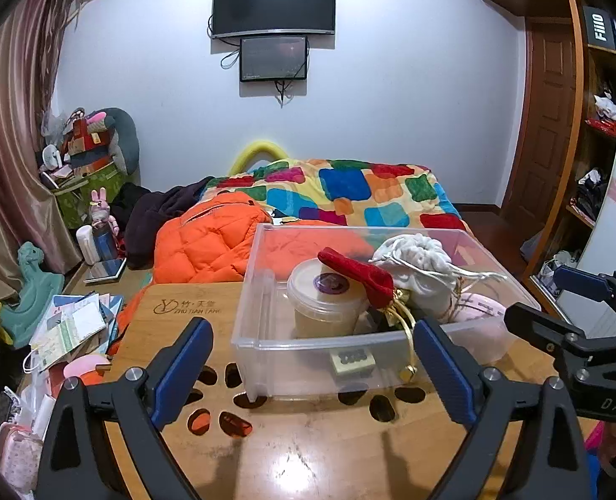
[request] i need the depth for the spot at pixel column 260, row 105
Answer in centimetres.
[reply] It's about 142.6 centimetres away.
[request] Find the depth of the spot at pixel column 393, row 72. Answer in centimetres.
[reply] The depth is 135.9 centimetres.
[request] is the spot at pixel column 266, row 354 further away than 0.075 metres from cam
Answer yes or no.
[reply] Yes
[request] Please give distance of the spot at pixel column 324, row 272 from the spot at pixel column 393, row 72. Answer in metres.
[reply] Estimated: 1.745 metres.
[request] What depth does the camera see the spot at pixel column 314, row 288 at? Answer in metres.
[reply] 0.200 metres.
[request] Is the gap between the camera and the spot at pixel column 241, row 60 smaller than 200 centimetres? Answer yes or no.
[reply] Yes
